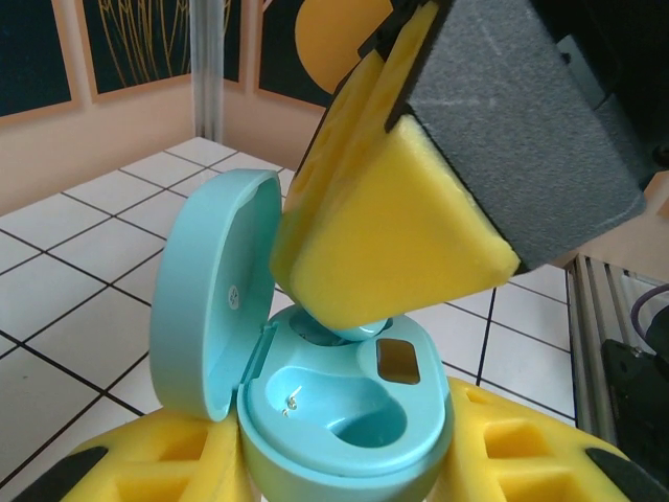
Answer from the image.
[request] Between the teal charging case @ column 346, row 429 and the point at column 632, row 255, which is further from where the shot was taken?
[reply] The point at column 632, row 255 is further.
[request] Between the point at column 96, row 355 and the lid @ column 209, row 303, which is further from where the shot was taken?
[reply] The point at column 96, row 355 is further.
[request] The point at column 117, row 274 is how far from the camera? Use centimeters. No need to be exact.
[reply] 47 cm from the camera.
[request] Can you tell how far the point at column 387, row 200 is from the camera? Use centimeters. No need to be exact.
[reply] Somewhere near 7 cm.
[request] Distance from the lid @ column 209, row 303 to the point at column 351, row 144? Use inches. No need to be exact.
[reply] About 2 in apart.
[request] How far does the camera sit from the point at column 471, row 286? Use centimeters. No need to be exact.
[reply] Estimated at 7 cm.
